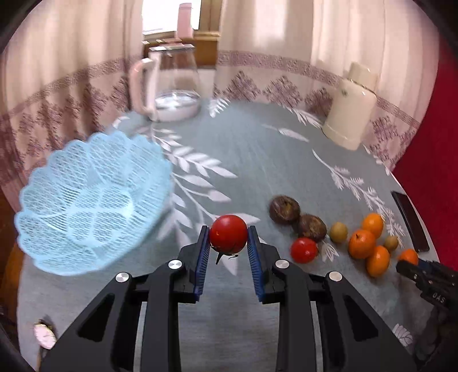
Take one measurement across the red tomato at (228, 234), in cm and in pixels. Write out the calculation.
Physical size ≈ 2.9 cm
Opposite edges: (228, 215), (228, 255)
Apparent size = 255 - 215 = 40 px
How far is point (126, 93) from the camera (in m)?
0.487
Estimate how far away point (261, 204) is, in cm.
23.0
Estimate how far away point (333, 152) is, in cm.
35.5
